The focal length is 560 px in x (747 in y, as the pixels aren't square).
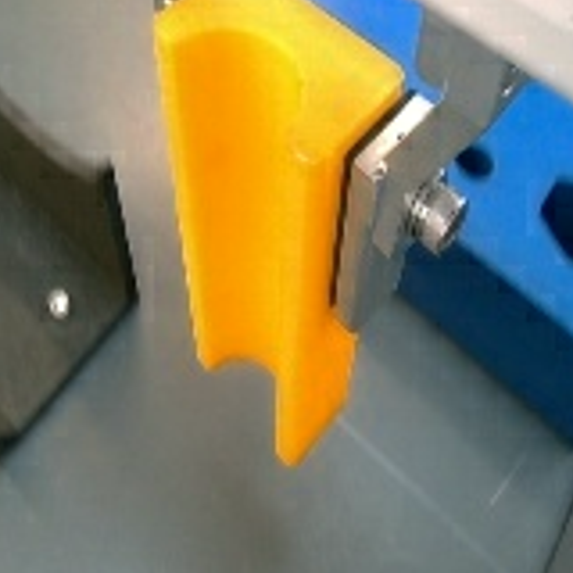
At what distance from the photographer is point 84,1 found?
1.292 feet

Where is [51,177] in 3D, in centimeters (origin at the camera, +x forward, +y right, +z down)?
(26.0, -11.1, -3.9)

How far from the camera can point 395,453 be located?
0.854 ft

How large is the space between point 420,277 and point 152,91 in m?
0.193

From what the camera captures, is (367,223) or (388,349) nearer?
(367,223)

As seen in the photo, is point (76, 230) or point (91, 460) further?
point (76, 230)

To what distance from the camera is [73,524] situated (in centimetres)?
23.5

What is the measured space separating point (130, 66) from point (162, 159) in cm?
6.9

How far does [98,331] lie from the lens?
0.271m

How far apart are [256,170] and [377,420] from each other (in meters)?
0.151

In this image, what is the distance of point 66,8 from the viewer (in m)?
0.389

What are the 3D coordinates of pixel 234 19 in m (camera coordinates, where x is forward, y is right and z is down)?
(0.125, -0.012, -0.044)

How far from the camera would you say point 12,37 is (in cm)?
37.4

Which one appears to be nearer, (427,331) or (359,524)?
(359,524)

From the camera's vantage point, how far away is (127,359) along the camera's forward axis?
10.71 inches

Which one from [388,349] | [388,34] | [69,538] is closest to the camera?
[69,538]

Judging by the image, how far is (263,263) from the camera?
162 mm

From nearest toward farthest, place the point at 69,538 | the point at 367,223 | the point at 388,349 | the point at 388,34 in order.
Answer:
the point at 367,223
the point at 69,538
the point at 388,349
the point at 388,34

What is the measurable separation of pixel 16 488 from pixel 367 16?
25.9cm

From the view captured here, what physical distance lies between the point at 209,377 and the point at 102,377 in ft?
0.172

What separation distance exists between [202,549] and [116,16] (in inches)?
11.28

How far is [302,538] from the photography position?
0.786 ft

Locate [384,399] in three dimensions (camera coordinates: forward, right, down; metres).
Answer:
(0.272, 0.048, 0.041)
